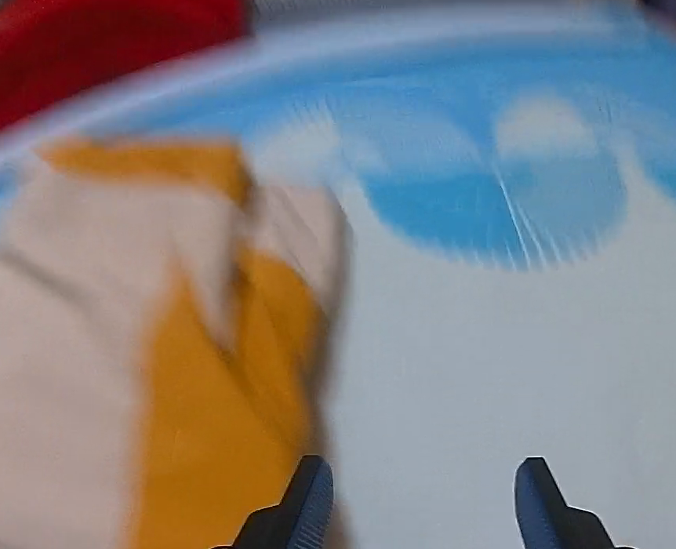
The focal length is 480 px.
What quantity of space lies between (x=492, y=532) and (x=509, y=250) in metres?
0.234

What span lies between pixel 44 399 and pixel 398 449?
0.227 meters

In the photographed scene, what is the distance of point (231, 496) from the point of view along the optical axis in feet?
0.664

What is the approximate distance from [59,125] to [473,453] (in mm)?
870

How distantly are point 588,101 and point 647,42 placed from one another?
0.359 m

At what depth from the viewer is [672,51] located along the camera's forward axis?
66.8 cm

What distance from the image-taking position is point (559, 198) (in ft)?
1.413

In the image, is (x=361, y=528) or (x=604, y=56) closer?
(x=361, y=528)

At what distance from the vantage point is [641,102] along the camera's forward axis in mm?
575

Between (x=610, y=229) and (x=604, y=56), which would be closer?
(x=610, y=229)

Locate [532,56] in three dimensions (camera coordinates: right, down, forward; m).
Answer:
(0.306, -0.376, 0.707)

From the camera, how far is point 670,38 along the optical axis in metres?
0.698

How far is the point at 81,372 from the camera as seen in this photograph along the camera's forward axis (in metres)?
0.265

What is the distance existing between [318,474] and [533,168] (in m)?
0.446

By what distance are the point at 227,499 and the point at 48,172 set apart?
34.3 cm

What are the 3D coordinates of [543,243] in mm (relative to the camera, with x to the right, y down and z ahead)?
(174, -30, 389)

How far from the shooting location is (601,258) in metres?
0.369

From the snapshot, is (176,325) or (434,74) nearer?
(176,325)

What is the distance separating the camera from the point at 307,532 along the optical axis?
0.301 feet

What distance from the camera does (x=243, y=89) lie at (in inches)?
27.83

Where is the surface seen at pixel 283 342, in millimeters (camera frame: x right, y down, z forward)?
(-33, 40, 286)

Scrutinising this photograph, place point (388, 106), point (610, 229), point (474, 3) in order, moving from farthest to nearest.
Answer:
point (474, 3) > point (388, 106) > point (610, 229)

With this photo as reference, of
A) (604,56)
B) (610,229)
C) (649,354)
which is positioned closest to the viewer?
(649,354)
